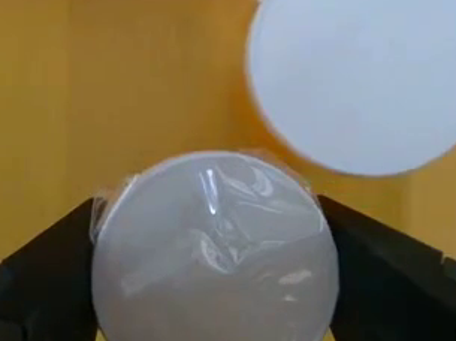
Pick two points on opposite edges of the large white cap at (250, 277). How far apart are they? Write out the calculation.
Real span ≈ 4.2 cm
Edges: (93, 277), (337, 277)
Span in pixels = 337 − 93 = 244 px
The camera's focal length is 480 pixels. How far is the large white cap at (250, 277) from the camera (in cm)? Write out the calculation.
Depth = focal length × real span ÷ span in pixels = 480 × 4.2 ÷ 244 = 8.3 cm
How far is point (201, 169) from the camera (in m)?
0.085
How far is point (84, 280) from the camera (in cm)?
8.2
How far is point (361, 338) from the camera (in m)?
0.082
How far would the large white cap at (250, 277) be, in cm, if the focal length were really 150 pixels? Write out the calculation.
Depth = focal length × real span ÷ span in pixels = 150 × 4.2 ÷ 244 = 2.6 cm
